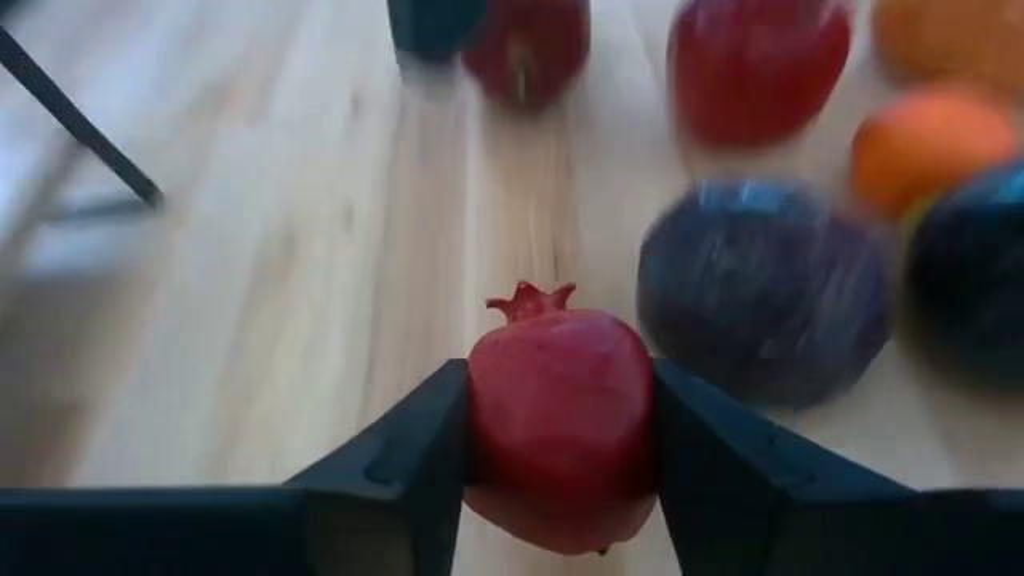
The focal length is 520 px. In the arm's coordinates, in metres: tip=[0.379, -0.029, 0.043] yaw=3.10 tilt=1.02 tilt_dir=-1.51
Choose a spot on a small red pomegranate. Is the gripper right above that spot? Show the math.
Small red pomegranate: pixel (560, 420)
Spot straight below the gripper: (563, 384)
Offset right in the image ≈ 0.001 m
Offset up in the image ≈ -0.015 m
Image right, in the arm's axes = (cos(yaw), sin(yaw)) = (cos(3.10), sin(3.10)) = (-0.999, 0.042)
Image up, in the arm's axes = (-sin(yaw), cos(yaw)) = (-0.042, -0.999)
Move = offset right · image right + offset up · image up = 0.001 · (-0.999, 0.042) + (-0.015) · (-0.042, -0.999) = (0.000, 0.015) m
Goal = tip + move = (0.379, -0.029) + (0.000, 0.015) = (0.379, -0.014) m
Distance to move = √(0.000² + 0.015²) = 0.015 m
Lined up (within 0.02 m)? 0.015 < 0.02, so yes
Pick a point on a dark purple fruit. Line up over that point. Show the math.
Dark purple fruit: pixel (767, 288)
Spot straight below the gripper: (563, 384)
Offset right in the image ≈ 0.048 m
Offset up in the image ≈ 0.022 m
Image right, in the arm's axes = (cos(yaw), sin(yaw)) = (cos(3.10), sin(3.10)) = (-0.999, 0.042)
Image up, in the arm's axes = (-sin(yaw), cos(yaw)) = (-0.042, -0.999)
Move = offset right · image right + offset up · image up = 0.048 · (-0.999, 0.042) + 0.022 · (-0.042, -0.999) = (-0.049, -0.020) m
Goal = tip + move = (0.379, -0.029) + (-0.049, -0.020) = (0.330, -0.049) m
Distance to move = √((-0.049)² + (-0.020)²) = 0.053 m
Lined up before the move (within 0.02 m)? 0.053 ≥ 0.02, so no
